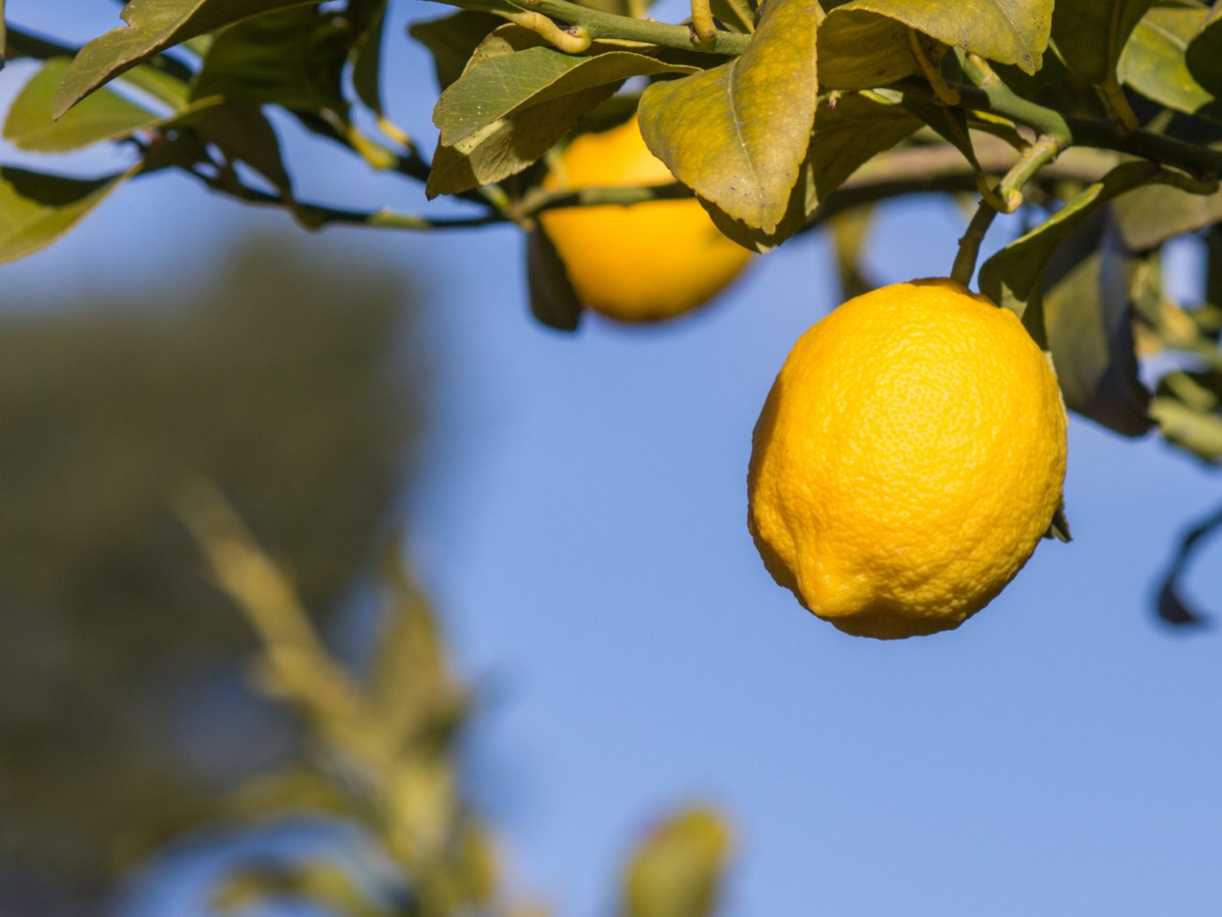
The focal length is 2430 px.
Find the depth of the sunlit leaf at 745,116. I need it in centimeters. Leave out the unit.
Answer:
47.4
The ripe yellow lemon at 908,461 is less than 22 centimeters from camera, true?
Answer:
No
Does the spot at pixel 237,109 appear closer to the camera than the spot at pixel 943,431 in this picture?
Answer:
No
If you measured straight from the sunlit leaf at 745,116 to the ripe yellow lemon at 908,461 with a ruler, what would you get (centimeters)? Leave out the unit.
Answer:
10.4
Find the distance between the spot at pixel 984,346 and the camera. I need it in centimeters. Leave out the unit.
Answer:
54.3
